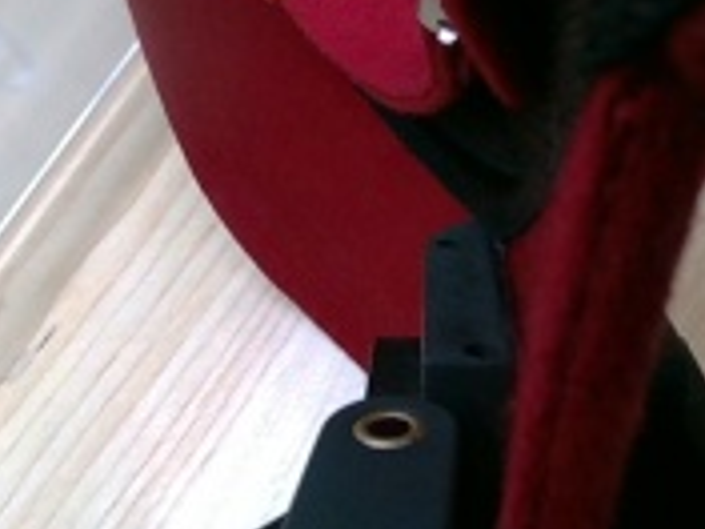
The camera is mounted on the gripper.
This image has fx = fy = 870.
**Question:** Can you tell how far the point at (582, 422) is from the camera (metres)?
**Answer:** Approximately 0.058 m.

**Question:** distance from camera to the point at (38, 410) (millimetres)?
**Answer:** Close to 227 mm.

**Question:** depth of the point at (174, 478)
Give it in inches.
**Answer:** Its depth is about 8.2 in.

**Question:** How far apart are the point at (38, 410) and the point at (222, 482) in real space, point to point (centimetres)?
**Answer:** Estimated: 5.7 cm.

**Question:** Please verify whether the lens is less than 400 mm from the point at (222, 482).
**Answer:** Yes.

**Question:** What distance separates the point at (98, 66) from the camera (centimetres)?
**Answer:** About 26.2 cm.

